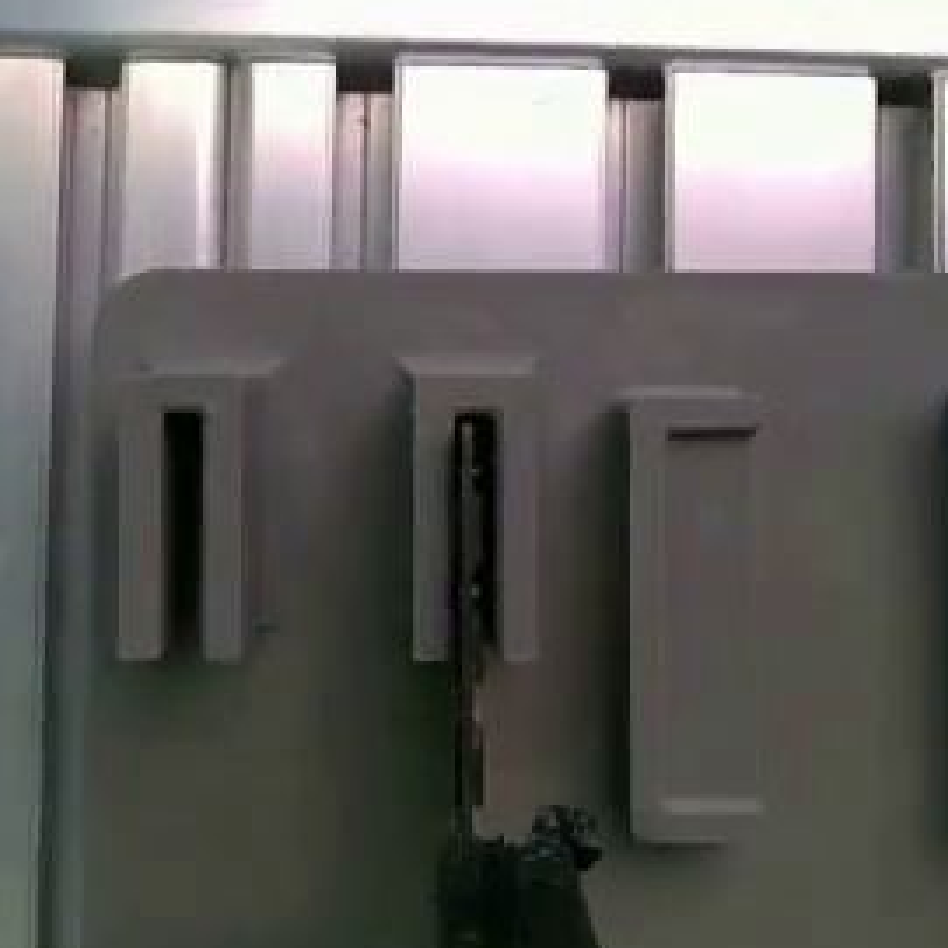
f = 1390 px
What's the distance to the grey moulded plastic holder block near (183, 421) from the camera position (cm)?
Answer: Roughly 17.5 cm
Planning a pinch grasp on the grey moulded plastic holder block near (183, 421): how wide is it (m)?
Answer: Roughly 0.016 m
